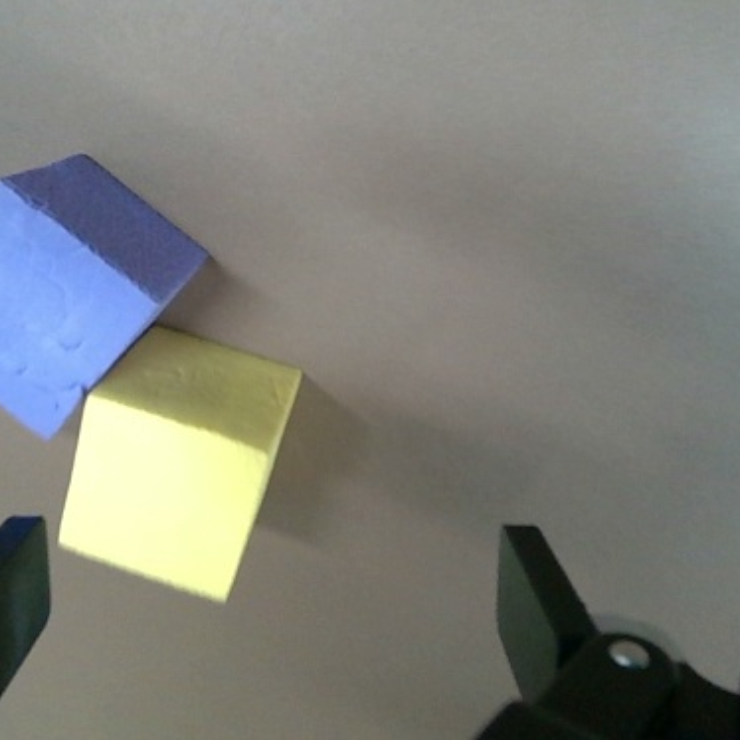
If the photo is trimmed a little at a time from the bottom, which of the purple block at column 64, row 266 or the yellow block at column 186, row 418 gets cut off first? the yellow block
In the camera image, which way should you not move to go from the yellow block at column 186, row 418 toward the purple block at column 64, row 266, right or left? right
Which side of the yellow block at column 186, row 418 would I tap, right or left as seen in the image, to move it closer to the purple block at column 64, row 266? right
